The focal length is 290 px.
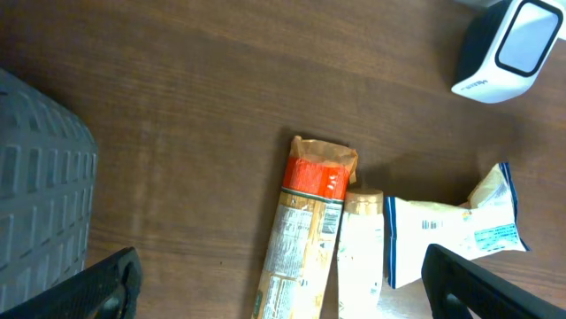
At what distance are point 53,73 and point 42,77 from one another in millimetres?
12

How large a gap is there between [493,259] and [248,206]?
40.6 centimetres

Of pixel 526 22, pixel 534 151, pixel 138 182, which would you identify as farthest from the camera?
pixel 534 151

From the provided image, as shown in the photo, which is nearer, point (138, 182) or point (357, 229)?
point (138, 182)

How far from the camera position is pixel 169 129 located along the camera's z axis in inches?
13.44

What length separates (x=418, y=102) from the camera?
421 mm

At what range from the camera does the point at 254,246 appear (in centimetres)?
36.6

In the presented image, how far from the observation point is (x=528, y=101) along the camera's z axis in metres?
0.47

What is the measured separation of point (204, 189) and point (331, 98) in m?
0.20

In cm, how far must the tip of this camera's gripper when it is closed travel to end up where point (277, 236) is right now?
25.9

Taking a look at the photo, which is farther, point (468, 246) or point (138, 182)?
point (468, 246)

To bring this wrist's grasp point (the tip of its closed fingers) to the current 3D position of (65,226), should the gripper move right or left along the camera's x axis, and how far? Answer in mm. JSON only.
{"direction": "left", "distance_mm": 178}

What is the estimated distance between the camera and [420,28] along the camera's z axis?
0.42 m

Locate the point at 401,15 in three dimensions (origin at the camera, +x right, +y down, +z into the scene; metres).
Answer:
(0.171, -0.210, 0.414)

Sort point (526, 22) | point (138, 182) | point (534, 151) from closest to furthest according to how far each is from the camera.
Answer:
1. point (138, 182)
2. point (526, 22)
3. point (534, 151)

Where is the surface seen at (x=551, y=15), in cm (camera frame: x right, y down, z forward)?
(33.9, -18.4, 36.3)

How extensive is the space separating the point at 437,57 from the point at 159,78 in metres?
0.39

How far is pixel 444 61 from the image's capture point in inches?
16.98

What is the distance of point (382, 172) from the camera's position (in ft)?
1.34

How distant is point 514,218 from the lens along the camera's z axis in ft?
1.29

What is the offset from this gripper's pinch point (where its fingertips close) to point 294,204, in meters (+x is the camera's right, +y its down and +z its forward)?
(0.012, 0.019, 0.250)

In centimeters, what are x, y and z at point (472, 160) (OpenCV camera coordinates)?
(29.4, 0.1, 44.5)

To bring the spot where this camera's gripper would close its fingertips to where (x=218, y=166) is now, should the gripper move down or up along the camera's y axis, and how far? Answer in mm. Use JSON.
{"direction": "up", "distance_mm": 27}

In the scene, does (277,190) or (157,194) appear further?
(277,190)

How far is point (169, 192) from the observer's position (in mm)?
342

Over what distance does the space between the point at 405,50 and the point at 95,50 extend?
403mm

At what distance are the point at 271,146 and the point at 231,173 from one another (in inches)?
2.42
